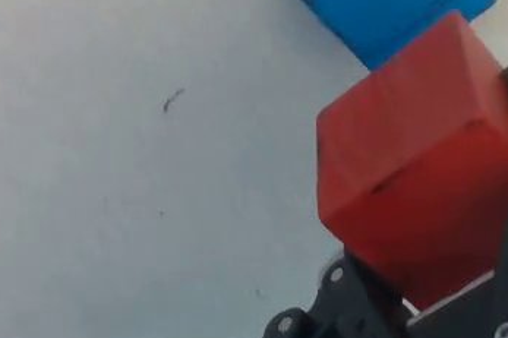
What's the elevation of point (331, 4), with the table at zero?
5.2 centimeters
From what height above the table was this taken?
32.5 centimeters
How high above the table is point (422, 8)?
5.2 centimeters
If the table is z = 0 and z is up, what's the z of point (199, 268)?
0.0 centimeters
